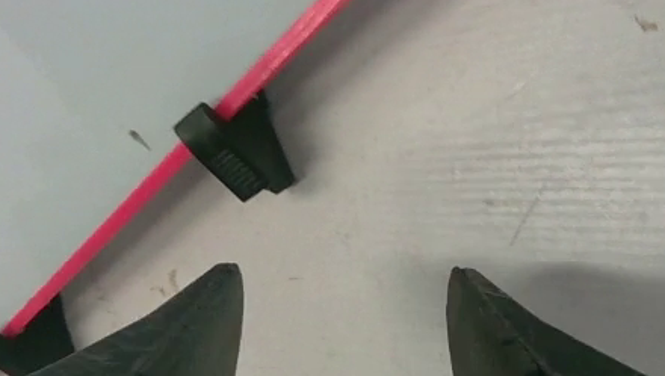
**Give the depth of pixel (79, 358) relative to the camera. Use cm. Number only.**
9.1

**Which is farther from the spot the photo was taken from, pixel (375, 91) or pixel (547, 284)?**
pixel (375, 91)

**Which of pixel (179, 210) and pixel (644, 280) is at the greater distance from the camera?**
pixel (179, 210)

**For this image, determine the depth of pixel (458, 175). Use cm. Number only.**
18.1

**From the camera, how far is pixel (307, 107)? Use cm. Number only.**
21.3

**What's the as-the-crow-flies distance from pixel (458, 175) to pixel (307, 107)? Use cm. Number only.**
5.8

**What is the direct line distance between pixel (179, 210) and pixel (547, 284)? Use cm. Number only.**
14.1

